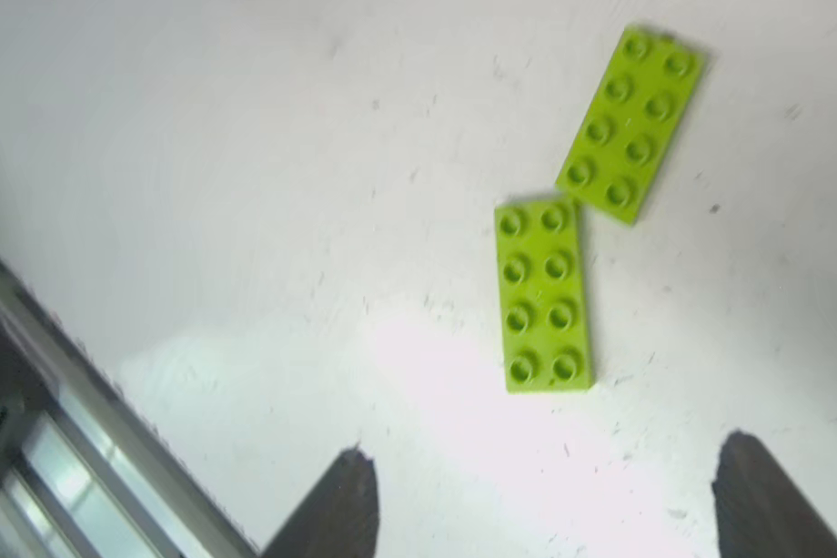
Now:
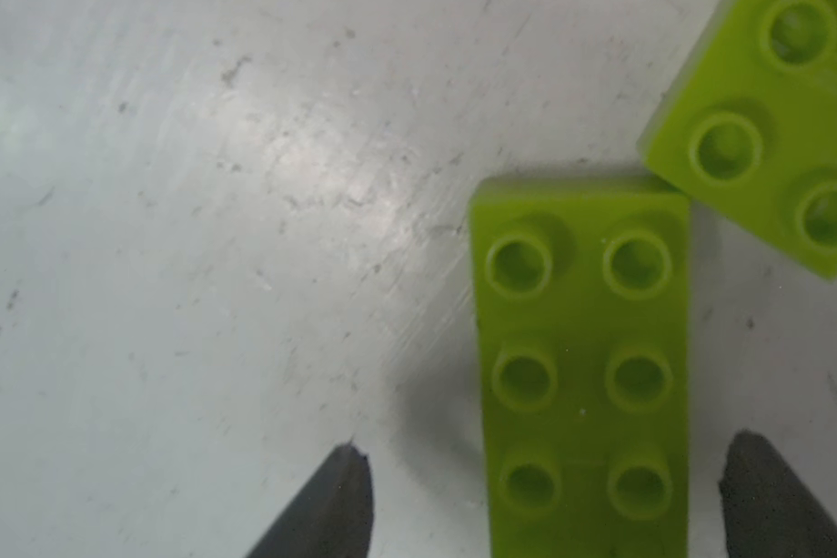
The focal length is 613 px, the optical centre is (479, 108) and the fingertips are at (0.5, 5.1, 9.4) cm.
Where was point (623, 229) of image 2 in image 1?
[544, 208]
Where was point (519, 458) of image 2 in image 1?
[511, 309]
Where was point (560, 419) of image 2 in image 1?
[526, 288]
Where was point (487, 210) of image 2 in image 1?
[498, 209]
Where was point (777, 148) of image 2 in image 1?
[597, 171]
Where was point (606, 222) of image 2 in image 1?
[539, 207]
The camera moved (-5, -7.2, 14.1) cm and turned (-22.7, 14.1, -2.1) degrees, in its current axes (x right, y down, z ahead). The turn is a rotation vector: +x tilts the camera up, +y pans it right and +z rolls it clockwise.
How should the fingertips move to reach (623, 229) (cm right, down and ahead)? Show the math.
Same point in image 1: (544, 208)
Lens distortion: small
Corrected for the turn = (544, 208) rotated by (22.7, -14.1, 2.1) degrees = (391, -40)
Parallax in y = -40 − 229 = -269 px
Pixels from centre = -40 − 108 = -148 px
Depth = (focal length × move down − pixels from centre × move ahead) / parallax = (613 × (-7.2) − (-148) × 14.1) / (-269) = (-4413.6 − (-2086.8)) / (-269) = -2326.8 / (-269) = 8.6 cm
Right of the camera = (x − centre x) × depth / focal length = (623 − 479) × 8.6 / 613 = 2.0 cm
Down from the camera = (y − centre y) × depth / focal length = (229 − 108) × 8.6 / 613 = 1.7 cm
Offset = (right, down, depth) − fingertips = (2.0, 1.7, 8.6) − (0.5, 5.1, 9.4) = (1.5, -3.4, -0.8) cm
Between the fingers? no
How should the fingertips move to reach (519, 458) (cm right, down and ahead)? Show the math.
Same point in image 1: (511, 309)
Lens distortion: small
Corrected for the turn = (511, 309) rotated by (22.7, -14.1, 2.1) degrees = (356, 58)
Parallax in y = 58 − 458 = -400 px
Pixels from centre = 58 − 108 = -50 px
Depth = (focal length × move down − pixels from centre × move ahead) / parallax = (613 × (-7.2) − (-50) × 14.1) / (-400) = (-4413.6 − (-705)) / (-400) = -3708.6 / (-400) = 9.3 cm
Right of the camera ≈ 0.6 cm
Down from the camera ≈ 4.9 cm
Offset = (right, down, depth) − fingertips = (0.6, 4.9, 9.3) − (0.5, 5.1, 9.4) = (0.1, -0.2, -0.1) cm
Between the fingers? yes
